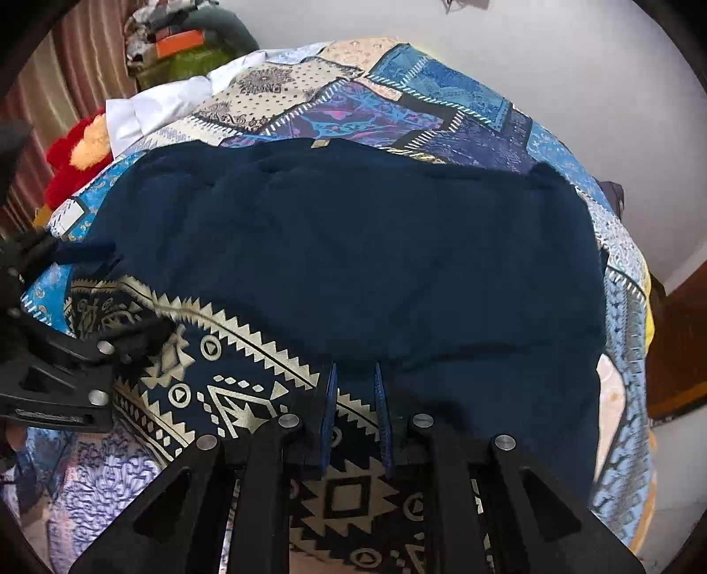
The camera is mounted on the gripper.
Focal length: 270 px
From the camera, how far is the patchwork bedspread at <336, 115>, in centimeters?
around 33.0 centimetres
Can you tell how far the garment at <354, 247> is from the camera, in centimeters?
around 13.6 centimetres
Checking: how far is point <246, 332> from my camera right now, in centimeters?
around 12.3 centimetres
